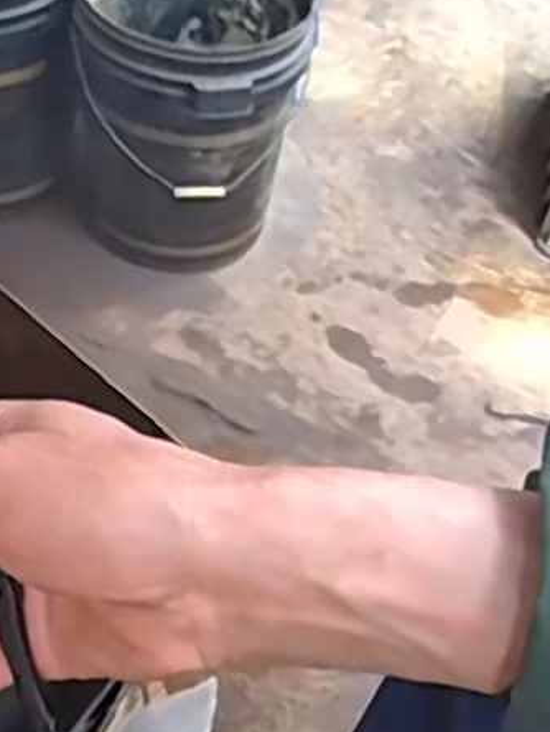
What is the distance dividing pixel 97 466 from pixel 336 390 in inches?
58.67

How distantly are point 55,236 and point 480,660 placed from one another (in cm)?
173.3

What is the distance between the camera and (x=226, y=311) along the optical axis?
1857 millimetres

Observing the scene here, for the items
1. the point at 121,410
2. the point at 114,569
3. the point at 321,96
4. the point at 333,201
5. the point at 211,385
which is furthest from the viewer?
the point at 321,96

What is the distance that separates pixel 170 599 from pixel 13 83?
163.8 cm

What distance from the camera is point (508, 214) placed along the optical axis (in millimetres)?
2168

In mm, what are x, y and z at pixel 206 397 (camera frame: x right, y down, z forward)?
(-110, 51, 1691)

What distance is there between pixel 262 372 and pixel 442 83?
106.4 centimetres

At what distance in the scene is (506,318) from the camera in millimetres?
1954

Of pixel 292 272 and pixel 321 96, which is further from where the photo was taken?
pixel 321 96

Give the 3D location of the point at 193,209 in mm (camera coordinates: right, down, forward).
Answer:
(-141, -265, 1837)

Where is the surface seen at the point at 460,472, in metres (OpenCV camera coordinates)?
(0.290, 0.171, 1.706)

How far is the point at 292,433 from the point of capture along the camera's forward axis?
1677 millimetres

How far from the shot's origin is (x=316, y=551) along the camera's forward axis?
11.09 inches

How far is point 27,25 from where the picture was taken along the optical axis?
1.707m

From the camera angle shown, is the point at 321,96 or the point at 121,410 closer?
the point at 121,410

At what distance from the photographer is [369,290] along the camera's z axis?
6.463 ft

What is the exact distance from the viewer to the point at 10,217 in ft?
6.481

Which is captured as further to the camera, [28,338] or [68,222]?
[68,222]

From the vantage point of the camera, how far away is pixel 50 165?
6.199 ft

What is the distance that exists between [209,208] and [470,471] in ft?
1.995

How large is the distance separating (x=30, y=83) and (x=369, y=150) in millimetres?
791

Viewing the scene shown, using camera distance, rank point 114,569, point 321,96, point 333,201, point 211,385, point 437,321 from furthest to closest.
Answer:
1. point 321,96
2. point 333,201
3. point 437,321
4. point 211,385
5. point 114,569
